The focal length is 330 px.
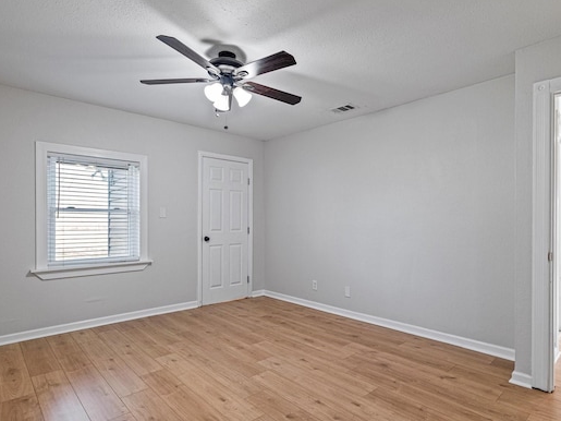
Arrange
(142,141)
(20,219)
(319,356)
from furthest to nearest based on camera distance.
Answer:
1. (142,141)
2. (20,219)
3. (319,356)

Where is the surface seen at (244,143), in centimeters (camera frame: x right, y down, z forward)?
(-57, -108, 539)

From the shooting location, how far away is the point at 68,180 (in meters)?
3.88

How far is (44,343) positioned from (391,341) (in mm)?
3557

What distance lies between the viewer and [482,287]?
302 cm

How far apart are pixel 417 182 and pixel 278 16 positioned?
2.27 metres

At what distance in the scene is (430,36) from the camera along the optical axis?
2.36 m

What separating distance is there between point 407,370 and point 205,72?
10.4 ft

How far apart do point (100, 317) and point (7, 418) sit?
1.88 m

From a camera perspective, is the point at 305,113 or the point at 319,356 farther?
the point at 305,113

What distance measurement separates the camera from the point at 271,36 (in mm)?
2418

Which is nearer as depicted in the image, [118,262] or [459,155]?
[459,155]

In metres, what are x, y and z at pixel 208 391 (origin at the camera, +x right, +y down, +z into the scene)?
(-0.53, 1.34, 2.43)

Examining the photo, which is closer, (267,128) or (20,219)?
(20,219)

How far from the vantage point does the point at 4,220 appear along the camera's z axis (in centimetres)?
349

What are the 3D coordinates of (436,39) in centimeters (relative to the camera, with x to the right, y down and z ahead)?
(116, -127, 240)

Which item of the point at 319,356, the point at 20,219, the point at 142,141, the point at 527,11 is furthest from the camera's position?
the point at 142,141

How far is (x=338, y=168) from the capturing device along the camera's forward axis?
4.46 meters

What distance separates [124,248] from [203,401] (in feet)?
8.47

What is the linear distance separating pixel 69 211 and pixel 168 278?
1.44 meters

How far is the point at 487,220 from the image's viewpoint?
3001mm

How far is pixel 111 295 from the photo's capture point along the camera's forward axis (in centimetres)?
409

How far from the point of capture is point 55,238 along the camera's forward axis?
12.4 ft
